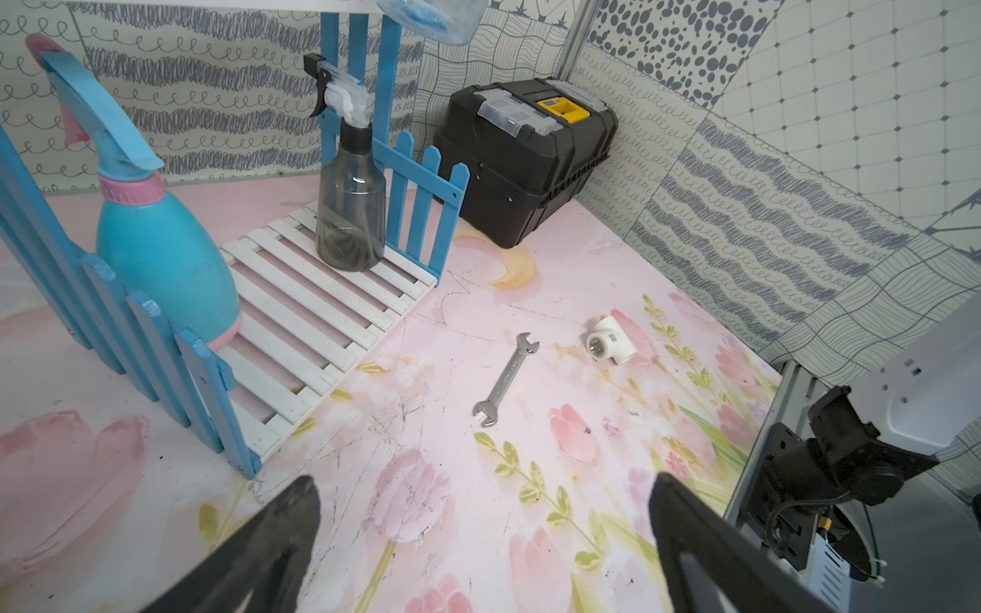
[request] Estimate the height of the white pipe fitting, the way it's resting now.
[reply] 3.7 cm.
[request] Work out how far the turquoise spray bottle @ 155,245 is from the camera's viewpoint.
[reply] 24.9 cm.
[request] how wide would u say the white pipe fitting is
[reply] 5.6 cm.
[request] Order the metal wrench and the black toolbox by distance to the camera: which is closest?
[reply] The metal wrench.
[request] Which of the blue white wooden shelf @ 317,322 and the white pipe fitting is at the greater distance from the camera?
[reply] The white pipe fitting.
